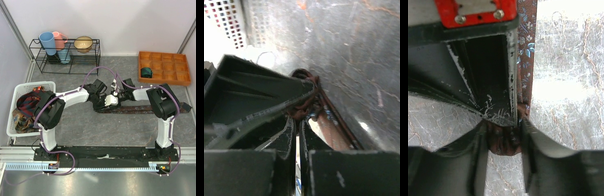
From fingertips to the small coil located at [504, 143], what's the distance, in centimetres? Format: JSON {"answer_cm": 2.4}
